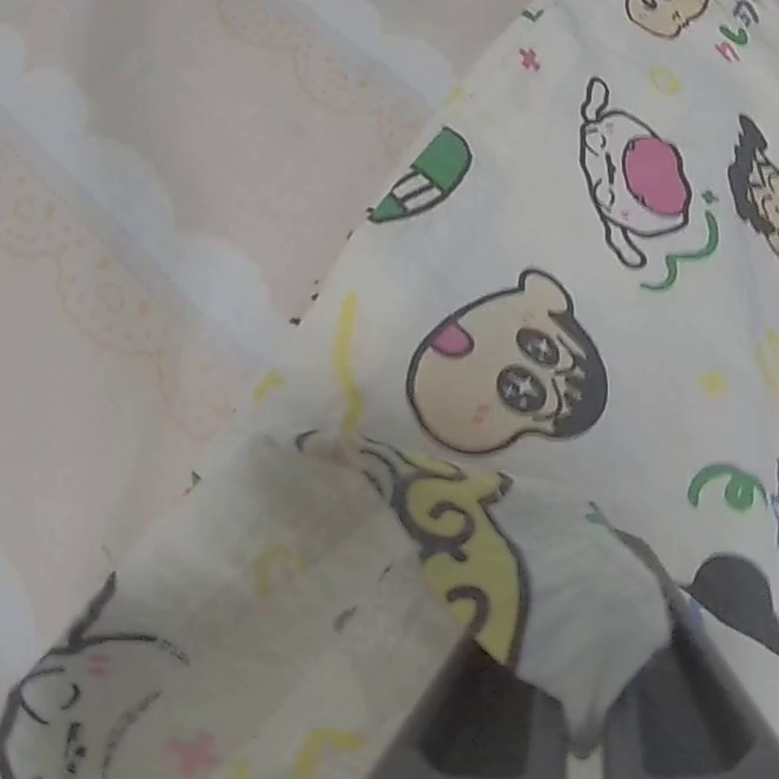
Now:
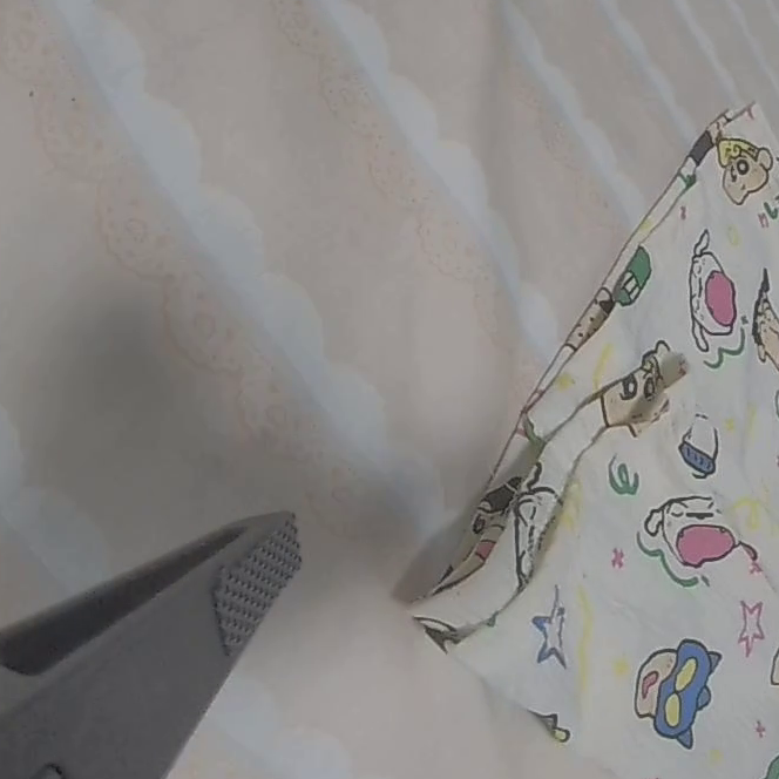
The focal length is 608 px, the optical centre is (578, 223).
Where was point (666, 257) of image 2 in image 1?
[510, 133]
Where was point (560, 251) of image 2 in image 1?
[261, 172]
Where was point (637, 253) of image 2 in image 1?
[438, 140]
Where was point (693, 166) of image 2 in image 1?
out of view
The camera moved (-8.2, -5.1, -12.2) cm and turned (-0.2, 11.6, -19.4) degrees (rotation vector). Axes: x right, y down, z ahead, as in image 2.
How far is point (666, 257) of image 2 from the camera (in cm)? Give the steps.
Same point in image 1: (510, 133)
Lens distortion: small
Without the rotation = (510, 133) rotated by (0.2, -11.6, 19.4) degrees = (419, 88)
Disparity in x = 419 - 666 = -247 px
Pixels from centre = 419 - 578 = -159 px
Depth = (focal length × move right - pixels from centre × move ahead) / disparity = (608 × (-8.2) - (-159) × (-12.2)) / (-247) = (-4985.6 - 1939.8) / (-247) = -6925.4 / (-247) = 28.0 cm
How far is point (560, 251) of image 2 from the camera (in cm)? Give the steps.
Same point in image 1: (261, 172)
Lens distortion: too large to triangulate
Depth ≈ 23.5 cm
